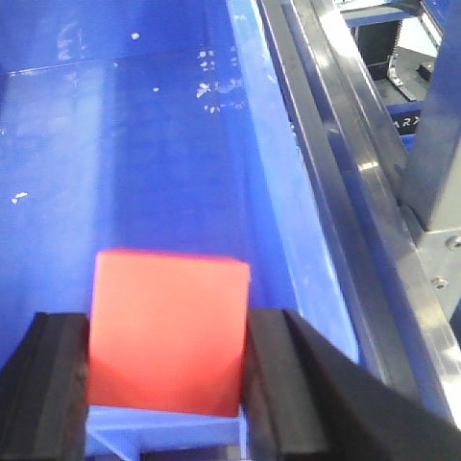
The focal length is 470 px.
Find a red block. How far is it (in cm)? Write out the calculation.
Position in the image: (169, 331)
Opposite edges: (161, 410), (173, 253)
Size in pixels = √((173 - 161)² + (410 - 253)²) = 157 px
True size ≈ 3.5 cm
Depth = focal length × true size / size in pixels = 470 × 3.5 / 157 = 10.5 cm
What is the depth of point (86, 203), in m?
0.453
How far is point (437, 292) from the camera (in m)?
0.399
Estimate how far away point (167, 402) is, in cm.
10.7
